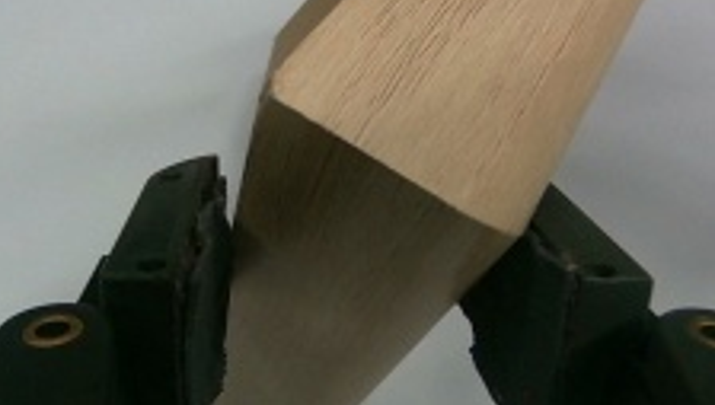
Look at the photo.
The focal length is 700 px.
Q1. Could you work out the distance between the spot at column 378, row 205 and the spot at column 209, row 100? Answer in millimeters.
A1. 165 millimeters

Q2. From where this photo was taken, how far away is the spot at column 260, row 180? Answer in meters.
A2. 0.081 meters

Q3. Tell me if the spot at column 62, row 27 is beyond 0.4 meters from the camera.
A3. No

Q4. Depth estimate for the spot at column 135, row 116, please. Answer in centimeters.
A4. 22.1 centimeters

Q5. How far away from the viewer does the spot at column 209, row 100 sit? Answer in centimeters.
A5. 22.9 centimeters

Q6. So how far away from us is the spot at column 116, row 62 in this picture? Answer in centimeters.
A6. 23.3 centimeters

